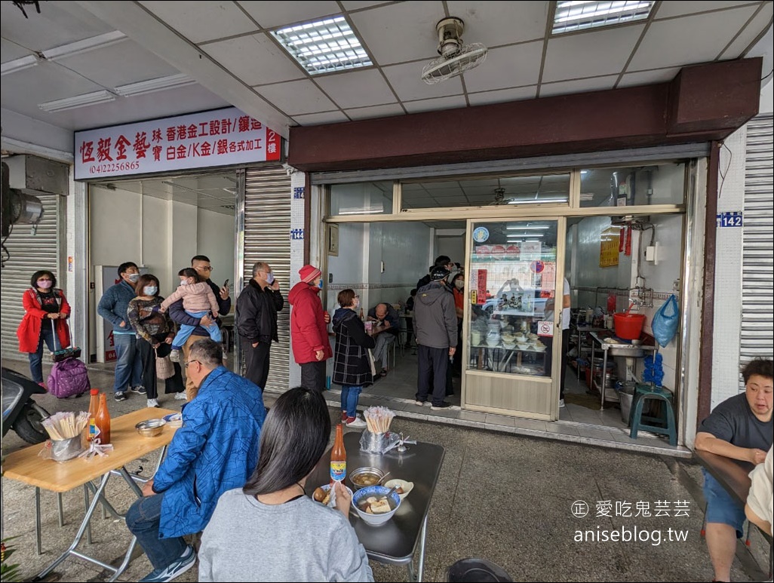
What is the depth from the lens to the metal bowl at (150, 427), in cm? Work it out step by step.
Edge pixels: (135, 426), (166, 422)
True size parallel to the image plane ≈ 17.4 cm
Size in the image = √((166 - 135)² + (426 - 422)²) = 31 px
Focal length ≈ 360 px
Distance = focal length × true size / size in the image = 360 × 17.4 / 31 = 202.1 cm
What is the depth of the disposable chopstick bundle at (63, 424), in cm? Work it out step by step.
Edge pixels: (43, 427), (89, 417)
True size parallel to the image plane ≈ 22.4 cm
Size in the image = √((89 - 43)² + (427 - 417)²) = 47 px
Distance = focal length × true size / size in the image = 360 × 22.4 / 47 = 171.6 cm
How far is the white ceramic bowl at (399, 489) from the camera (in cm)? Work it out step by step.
Edge pixels: (387, 480), (406, 497)
True size parallel to the image plane ≈ 11.2 cm
Size in the image = √((406 - 387)² + (497 - 480)²) = 25 px
Distance = focal length × true size / size in the image = 360 × 11.2 / 25 = 161.3 cm
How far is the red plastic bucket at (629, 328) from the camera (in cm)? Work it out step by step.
Edge pixels: (613, 321), (644, 321)
True size parallel to the image plane ≈ 34.2 cm
Size in the image = 644 - 613 = 31 px
Distance = focal length × true size / size in the image = 360 × 34.2 / 31 = 397.2 cm
